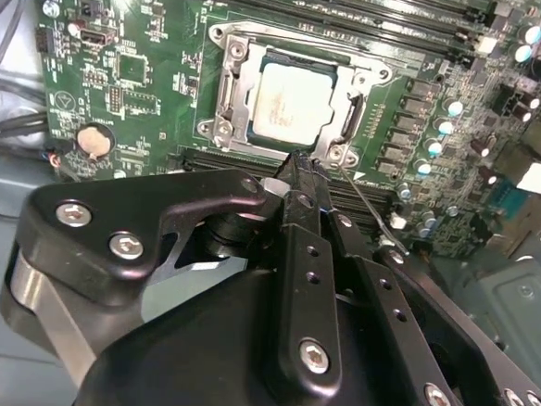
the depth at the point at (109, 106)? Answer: 220 mm, roughly.
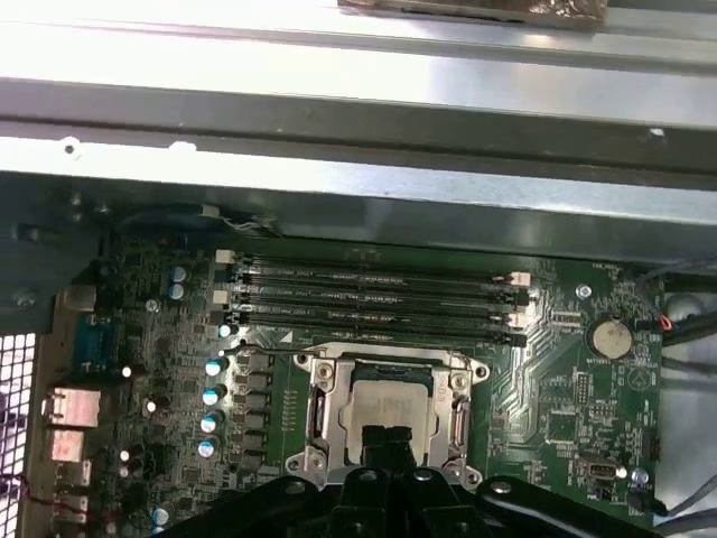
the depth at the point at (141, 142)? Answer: 89 mm, roughly.
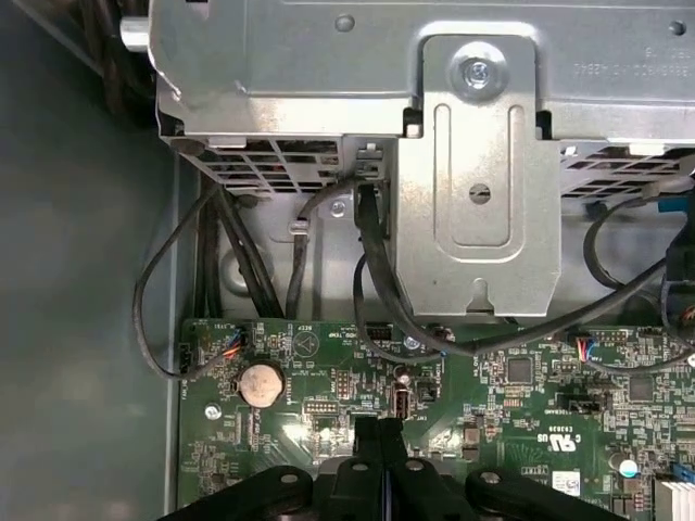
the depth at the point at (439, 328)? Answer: 203 mm, roughly.
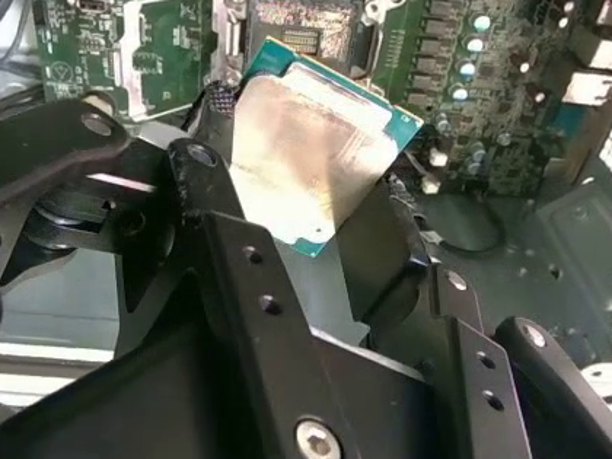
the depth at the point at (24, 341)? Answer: 234 mm, roughly.
